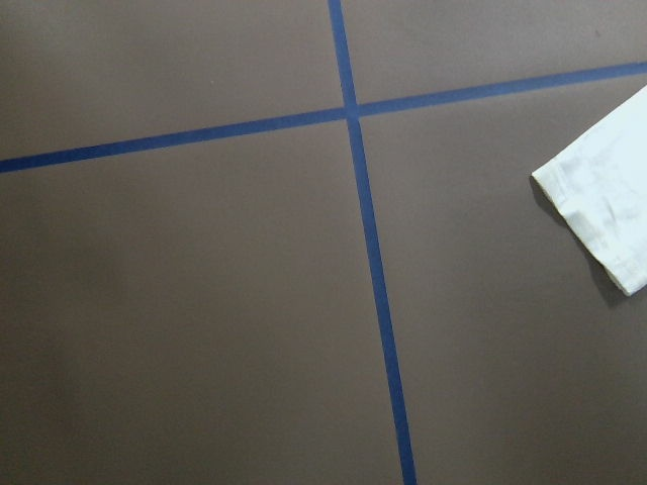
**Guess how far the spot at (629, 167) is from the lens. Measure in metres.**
I'd say 0.364m.

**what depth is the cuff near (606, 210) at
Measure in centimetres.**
Maybe 36.2cm.

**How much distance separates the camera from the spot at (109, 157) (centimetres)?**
36.4cm or so.

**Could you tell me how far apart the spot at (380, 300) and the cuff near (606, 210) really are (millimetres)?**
Just about 187mm.

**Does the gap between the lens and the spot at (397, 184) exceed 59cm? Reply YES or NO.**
NO.

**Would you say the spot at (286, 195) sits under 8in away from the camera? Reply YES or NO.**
NO.

